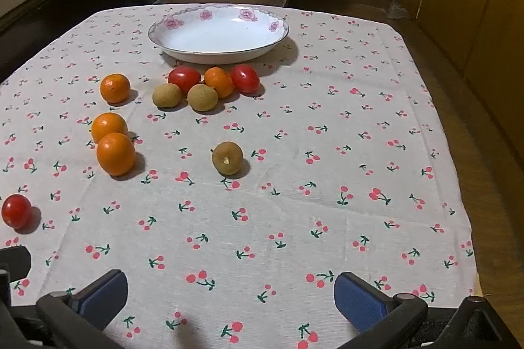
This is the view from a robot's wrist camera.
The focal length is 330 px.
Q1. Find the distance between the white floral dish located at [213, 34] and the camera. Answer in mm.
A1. 437

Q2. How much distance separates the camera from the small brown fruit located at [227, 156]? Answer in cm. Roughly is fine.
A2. 26

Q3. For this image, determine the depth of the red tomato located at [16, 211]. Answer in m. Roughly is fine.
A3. 0.22

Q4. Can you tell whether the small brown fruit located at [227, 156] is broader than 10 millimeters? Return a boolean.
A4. True

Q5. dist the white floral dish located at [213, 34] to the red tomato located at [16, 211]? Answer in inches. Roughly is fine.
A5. 14

